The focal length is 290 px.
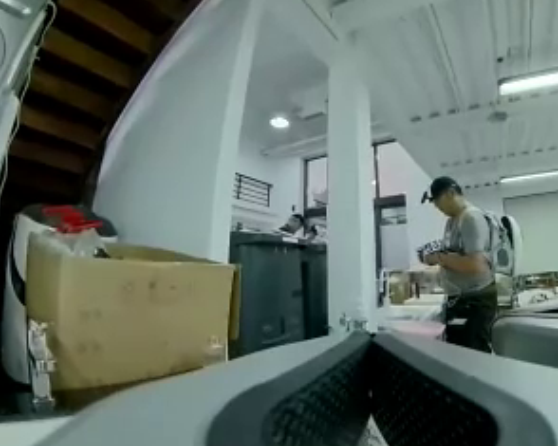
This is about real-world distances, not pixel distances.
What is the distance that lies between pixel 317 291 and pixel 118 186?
1571 mm

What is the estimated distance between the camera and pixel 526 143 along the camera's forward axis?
9.894 feet

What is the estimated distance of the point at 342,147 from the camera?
5.933ft

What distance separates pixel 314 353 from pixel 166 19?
203.2 cm

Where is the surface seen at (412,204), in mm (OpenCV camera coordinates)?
(2159, -295, 4302)

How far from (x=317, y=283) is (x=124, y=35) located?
2.01m

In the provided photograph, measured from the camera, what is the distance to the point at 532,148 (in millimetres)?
3132

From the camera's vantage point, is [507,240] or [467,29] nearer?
[507,240]

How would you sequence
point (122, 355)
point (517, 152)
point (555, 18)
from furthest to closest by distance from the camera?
point (517, 152) > point (555, 18) > point (122, 355)

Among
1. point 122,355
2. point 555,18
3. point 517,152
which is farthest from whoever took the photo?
point 517,152

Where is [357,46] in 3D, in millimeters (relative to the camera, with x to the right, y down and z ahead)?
(543, -1370, 1913)

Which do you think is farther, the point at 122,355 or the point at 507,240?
the point at 507,240

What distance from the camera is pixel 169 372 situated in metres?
0.78

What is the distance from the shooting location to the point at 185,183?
134.9 cm

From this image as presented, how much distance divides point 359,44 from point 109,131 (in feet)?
6.61

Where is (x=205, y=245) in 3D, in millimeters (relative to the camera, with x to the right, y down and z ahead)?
(-286, 89, 1157)

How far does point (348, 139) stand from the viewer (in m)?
1.79

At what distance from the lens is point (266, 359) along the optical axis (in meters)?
0.10

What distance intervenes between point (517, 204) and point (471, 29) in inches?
136.19

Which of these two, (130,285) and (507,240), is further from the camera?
(507,240)

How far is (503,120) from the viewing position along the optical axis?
2.03 metres

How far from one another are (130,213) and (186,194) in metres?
0.67

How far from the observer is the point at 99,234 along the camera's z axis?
148.7 cm
